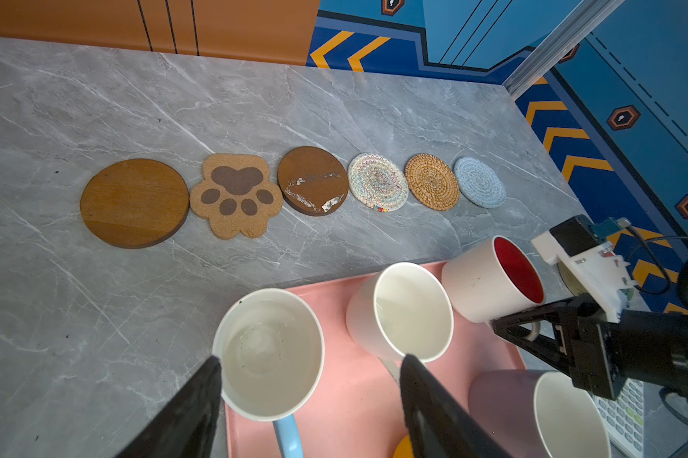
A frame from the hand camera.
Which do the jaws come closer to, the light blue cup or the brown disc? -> the light blue cup
